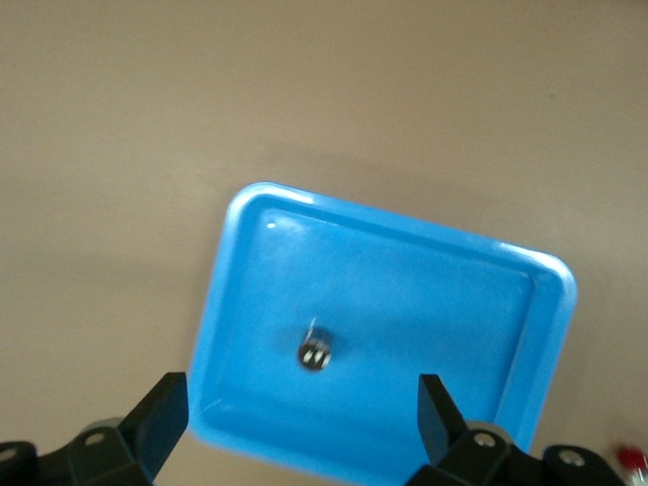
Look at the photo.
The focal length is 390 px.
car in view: no
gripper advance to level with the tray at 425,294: 227 millimetres
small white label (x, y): not found
